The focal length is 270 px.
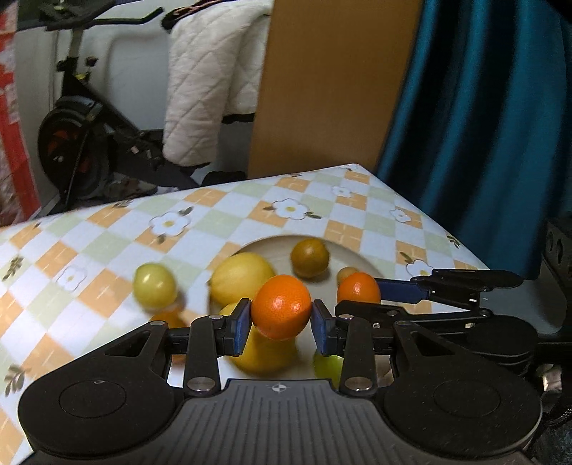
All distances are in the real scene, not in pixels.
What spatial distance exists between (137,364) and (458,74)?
0.638 meters

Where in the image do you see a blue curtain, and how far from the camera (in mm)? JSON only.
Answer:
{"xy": [482, 125], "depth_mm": 384}

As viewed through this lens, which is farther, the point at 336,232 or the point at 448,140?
the point at 448,140

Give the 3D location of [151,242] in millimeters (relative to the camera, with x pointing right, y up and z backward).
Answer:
(-161, 0, -310)

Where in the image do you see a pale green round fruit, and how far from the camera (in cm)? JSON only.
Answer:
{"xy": [154, 284], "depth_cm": 22.0}

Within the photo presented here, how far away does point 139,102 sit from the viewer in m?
1.012

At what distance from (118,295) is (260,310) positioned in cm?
18.8

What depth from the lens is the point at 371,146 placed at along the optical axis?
58.4 centimetres

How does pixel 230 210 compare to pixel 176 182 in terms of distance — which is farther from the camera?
pixel 176 182

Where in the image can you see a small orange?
[167, 318]

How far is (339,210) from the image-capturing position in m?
0.422

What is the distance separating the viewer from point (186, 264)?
0.963 ft

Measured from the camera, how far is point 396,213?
44.5 cm

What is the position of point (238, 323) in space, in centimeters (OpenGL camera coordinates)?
(-1.9, -3.8, -11.9)

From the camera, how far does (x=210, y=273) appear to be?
0.290 metres

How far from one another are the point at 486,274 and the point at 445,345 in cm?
16.2

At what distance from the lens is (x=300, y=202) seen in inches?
16.71

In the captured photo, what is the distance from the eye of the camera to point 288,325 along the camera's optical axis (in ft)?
0.467

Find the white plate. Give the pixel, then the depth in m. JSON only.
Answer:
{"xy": [361, 259], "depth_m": 0.301}

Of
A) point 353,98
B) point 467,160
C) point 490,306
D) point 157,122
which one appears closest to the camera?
point 490,306

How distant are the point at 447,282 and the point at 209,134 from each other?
684mm
